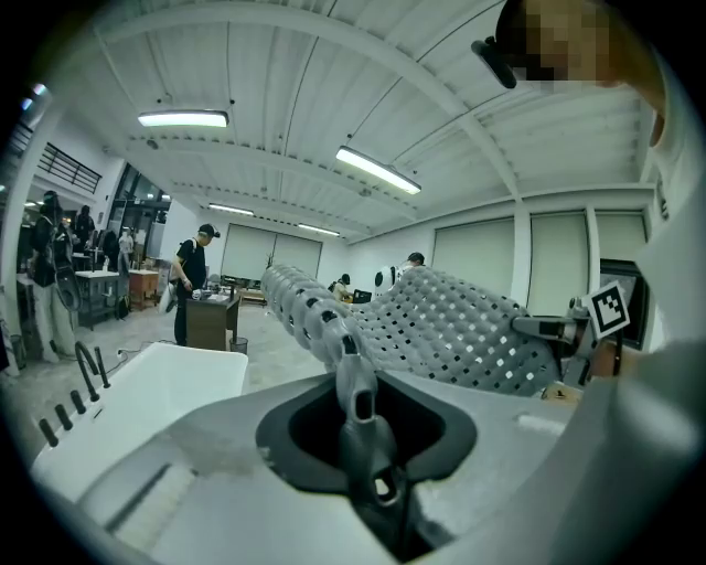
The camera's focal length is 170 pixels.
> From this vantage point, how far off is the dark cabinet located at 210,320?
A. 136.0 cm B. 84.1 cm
A.
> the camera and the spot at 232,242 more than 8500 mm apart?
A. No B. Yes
A.
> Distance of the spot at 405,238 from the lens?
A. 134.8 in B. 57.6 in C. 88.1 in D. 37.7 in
A.
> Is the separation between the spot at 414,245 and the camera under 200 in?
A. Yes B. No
A.
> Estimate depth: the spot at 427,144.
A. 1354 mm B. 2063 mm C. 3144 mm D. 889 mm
A.
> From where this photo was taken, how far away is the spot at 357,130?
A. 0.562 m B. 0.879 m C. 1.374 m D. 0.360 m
C.
